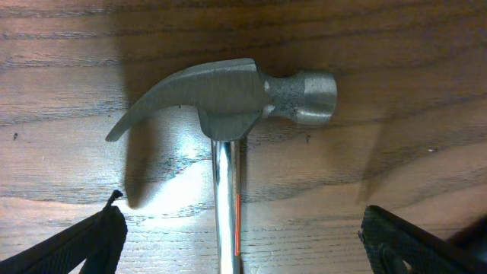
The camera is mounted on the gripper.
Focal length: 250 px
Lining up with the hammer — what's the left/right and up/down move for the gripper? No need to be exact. 1 millimetre left, 53 millimetres up
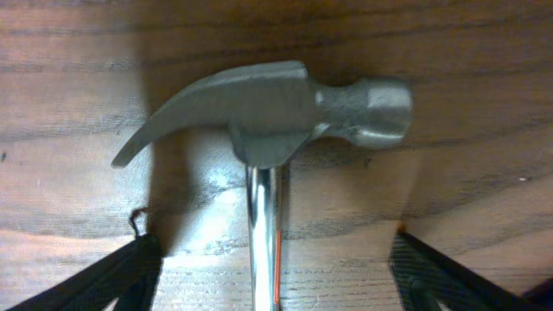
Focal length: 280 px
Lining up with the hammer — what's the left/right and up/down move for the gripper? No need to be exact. 1 millimetre right, 55 millimetres up
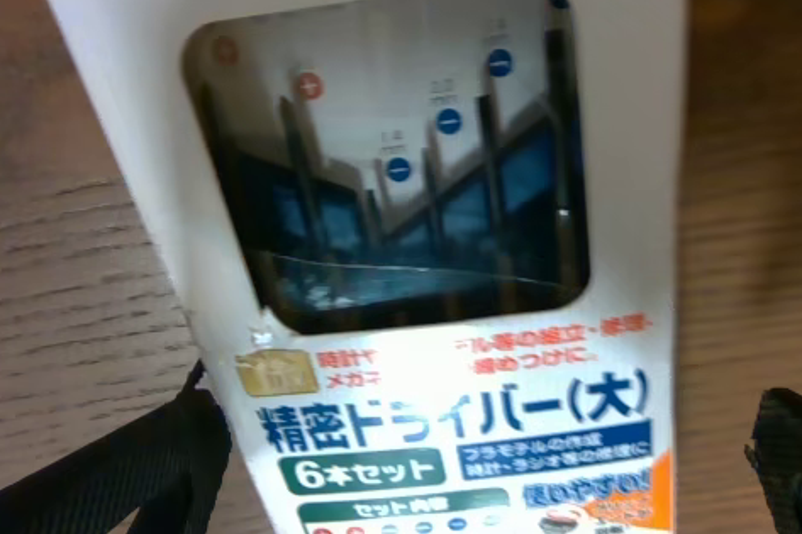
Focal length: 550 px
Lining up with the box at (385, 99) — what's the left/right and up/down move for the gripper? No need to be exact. 15 millimetres left, 55 millimetres up
